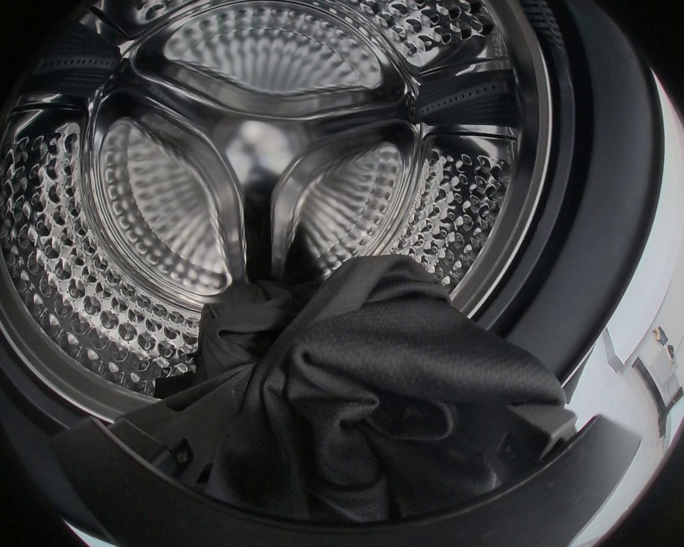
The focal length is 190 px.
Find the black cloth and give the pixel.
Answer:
[398, 385]

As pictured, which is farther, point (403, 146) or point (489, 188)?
point (403, 146)

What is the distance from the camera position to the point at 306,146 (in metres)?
0.185

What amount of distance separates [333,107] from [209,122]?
0.143 m

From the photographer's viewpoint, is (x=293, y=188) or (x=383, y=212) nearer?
(x=293, y=188)

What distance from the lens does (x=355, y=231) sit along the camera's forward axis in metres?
0.317

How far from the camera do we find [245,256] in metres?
0.231

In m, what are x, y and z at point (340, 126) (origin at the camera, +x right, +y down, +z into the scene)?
(-0.002, -0.181, 0.192)

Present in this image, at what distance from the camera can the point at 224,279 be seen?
0.846 feet

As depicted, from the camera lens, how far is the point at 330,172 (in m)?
0.225

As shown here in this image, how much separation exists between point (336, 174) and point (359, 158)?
0.146 feet

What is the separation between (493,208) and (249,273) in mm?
329

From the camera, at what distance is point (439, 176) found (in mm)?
237

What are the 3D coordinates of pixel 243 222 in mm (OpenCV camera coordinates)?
(-116, -60, 200)

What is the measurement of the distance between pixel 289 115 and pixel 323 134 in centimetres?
4.6

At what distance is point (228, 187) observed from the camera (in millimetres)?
174

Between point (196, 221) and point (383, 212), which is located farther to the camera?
point (383, 212)

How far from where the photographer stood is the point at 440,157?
22.6 cm
